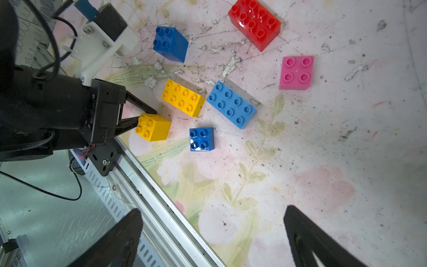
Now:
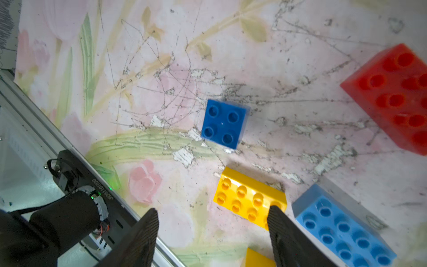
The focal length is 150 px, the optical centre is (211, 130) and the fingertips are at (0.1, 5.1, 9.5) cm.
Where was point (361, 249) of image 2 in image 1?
[237, 107]
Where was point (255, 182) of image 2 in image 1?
[189, 87]
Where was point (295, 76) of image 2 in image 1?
[210, 20]
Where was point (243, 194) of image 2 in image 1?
[179, 90]
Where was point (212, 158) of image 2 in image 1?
[167, 80]
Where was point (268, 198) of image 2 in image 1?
[194, 93]
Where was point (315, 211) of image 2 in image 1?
[215, 91]
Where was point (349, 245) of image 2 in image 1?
[231, 106]
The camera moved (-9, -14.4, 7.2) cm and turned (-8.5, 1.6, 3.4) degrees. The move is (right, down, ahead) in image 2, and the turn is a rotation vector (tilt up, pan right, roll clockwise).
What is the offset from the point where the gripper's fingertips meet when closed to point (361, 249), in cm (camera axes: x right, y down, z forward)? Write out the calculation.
In image 1: (237, 107)
Lens distortion: small
Without the rotation = (237, 107) rotated by (8.5, -1.6, -3.4) degrees = (231, 82)
Shift in y = 82 - 249 = -167 px
Pixels from centre = 82 - 130 = -48 px
Depth = (focal length · move down - pixels from centre · move ahead) / shift = (150 · (-14.4) - (-48) · 7.2) / (-167) = (-2160 - (-345.6)) / (-167) = -1814.4 / (-167) = 10.9 cm
Right of the camera ≈ 11.0 cm
Down from the camera ≈ 8.1 cm
Offset = (right, down, depth) - fingertips = (11.0, 8.1, 10.9) - (0.1, 5.1, 9.5) = (10.9, 3.0, 1.4) cm
Between the fingers? no
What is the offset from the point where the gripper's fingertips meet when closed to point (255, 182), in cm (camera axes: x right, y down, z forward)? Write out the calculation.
In image 1: (189, 87)
Lens distortion: small
Without the rotation = (189, 87) rotated by (8.5, -1.6, -3.4) degrees = (180, 63)
Shift in y = 63 - 182 = -119 px
Pixels from centre = 63 - 130 = -67 px
Depth = (focal length · move down - pixels from centre · move ahead) / shift = (150 · (-14.4) - (-67) · 7.2) / (-119) = (-2160 - (-482.4)) / (-119) = -1677.6 / (-119) = 14.1 cm
Right of the camera ≈ 4.1 cm
Down from the camera ≈ 4.6 cm
Offset = (right, down, depth) - fingertips = (4.1, 4.6, 14.1) - (0.1, 5.1, 9.5) = (4.0, -0.5, 4.6) cm
Between the fingers? no
